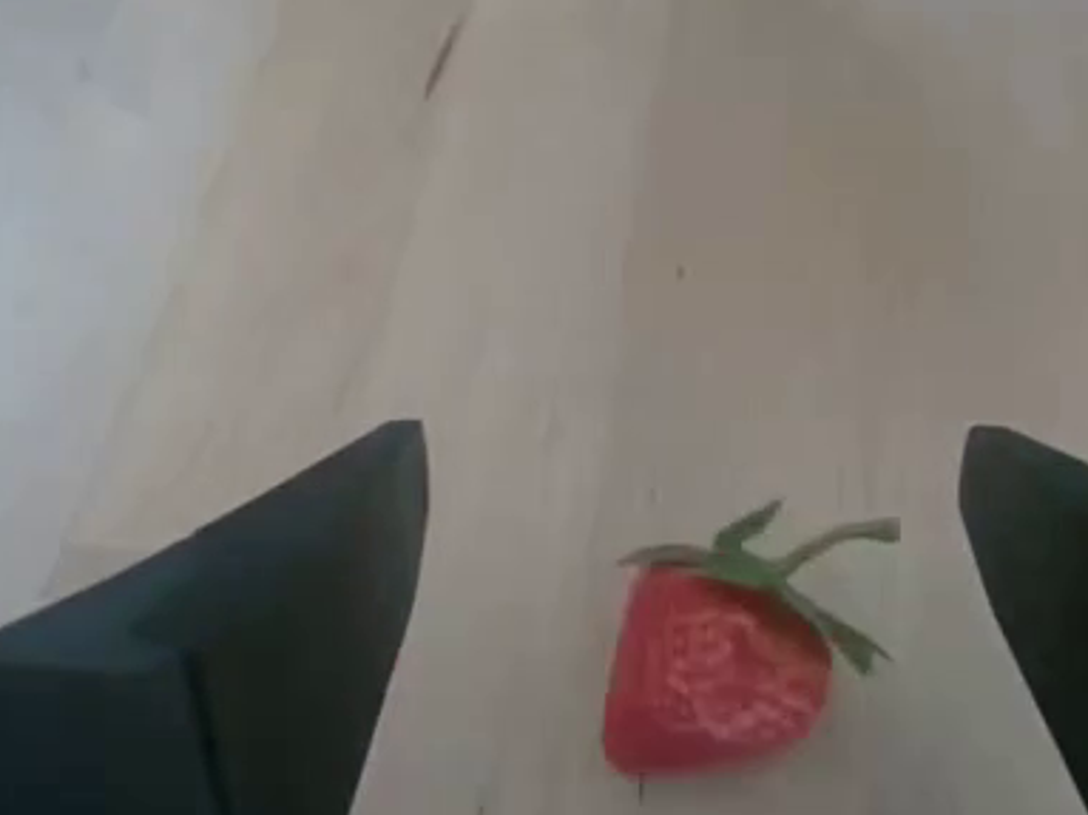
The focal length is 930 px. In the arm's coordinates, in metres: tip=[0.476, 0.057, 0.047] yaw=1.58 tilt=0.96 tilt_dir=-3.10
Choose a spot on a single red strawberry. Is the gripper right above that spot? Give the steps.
Single red strawberry: pixel (711, 663)
Going straight down, the gripper lands at: (685, 580)
Error right in the image ≈ 0.003 m
Error up in the image ≈ -0.012 m
Image right, in the arm's axes = (cos(yaw), sin(yaw)) = (cos(1.58), sin(1.58)) = (-0.009, 1.000)
Image up, in the arm's axes = (-sin(yaw), cos(yaw)) = (-1.000, -0.009)
Move = error right × image right + error up × image up = 0.003 × (-0.009, 1.000) + (-0.012) × (-1.000, -0.009) = (0.012, 0.003) m
New position = tip + move = (0.476, 0.057) + (0.012, 0.003) = (0.488, 0.060) m
Distance to move = √(0.012² + 0.003²) = 0.012 m
Lined up (within 0.02 m)? 0.012 < 0.02, so yes
